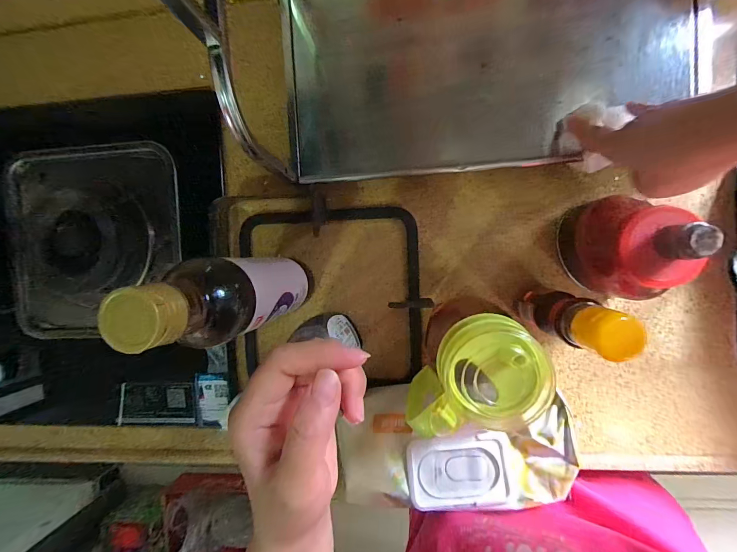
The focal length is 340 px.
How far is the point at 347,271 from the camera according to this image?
15.81 inches

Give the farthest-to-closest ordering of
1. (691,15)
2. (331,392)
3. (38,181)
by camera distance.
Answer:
(38,181) → (691,15) → (331,392)

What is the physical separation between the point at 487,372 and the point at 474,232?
0.585 feet

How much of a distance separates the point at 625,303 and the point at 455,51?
476 mm

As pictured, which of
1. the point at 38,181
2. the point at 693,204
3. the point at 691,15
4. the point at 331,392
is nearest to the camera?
the point at 331,392

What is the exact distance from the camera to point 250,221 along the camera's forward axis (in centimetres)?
40.7

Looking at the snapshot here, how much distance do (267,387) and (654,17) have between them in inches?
18.02

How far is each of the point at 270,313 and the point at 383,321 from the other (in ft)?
0.51

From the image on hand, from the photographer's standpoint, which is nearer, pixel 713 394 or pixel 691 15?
pixel 691 15

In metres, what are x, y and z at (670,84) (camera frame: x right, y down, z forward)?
(0.280, -0.177, 0.316)

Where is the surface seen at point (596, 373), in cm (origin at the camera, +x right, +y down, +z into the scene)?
(24.9, 10.7, 37.3)

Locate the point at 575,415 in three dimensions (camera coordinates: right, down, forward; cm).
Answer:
(22.9, 15.4, 37.6)

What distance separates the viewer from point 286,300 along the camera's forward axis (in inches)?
12.02

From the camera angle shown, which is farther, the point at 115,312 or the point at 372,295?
the point at 372,295

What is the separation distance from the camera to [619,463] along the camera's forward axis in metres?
0.38

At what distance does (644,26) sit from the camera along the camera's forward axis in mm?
318

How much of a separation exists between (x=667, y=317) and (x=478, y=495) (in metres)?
0.27

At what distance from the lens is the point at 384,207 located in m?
0.39

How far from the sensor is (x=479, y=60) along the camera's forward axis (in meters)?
0.59

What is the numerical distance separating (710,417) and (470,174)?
0.36 metres

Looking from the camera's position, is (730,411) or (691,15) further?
(730,411)

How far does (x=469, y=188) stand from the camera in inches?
14.94

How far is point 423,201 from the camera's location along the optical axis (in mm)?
385
